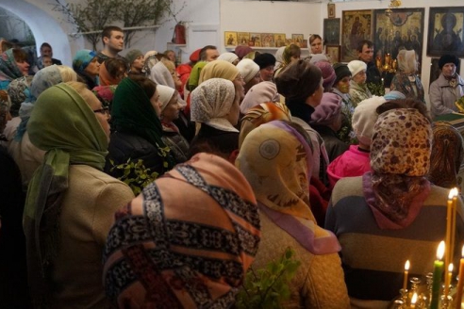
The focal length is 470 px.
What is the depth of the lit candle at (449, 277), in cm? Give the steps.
Opposite edges: (450, 262), (446, 296)
Real size: about 8.0 cm
Apparent size = sqrt((450 - 446)^2 + (296 - 262)^2) = 34 px
Distance = focal length * real size / apparent size = 470 * 8.0 / 34 = 110.6 cm
